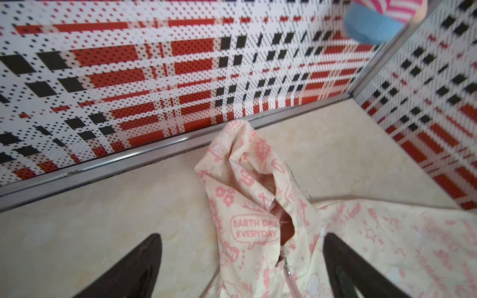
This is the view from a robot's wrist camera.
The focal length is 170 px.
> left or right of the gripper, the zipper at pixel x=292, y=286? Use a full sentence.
To grasp the zipper at pixel x=292, y=286, the jaws have to slide right.
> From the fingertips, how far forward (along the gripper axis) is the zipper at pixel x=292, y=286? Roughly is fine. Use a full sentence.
Projected onto the approach axis, the distance from the fingertips to the zipper at pixel x=292, y=286 comes to 8 centimetres.
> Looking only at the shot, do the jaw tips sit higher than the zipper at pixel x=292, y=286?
Yes.
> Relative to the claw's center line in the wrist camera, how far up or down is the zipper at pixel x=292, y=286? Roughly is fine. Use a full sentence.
In tool coordinates, the vertical delta from the gripper's pointing axis to the zipper at pixel x=292, y=286 is 21 centimetres down.
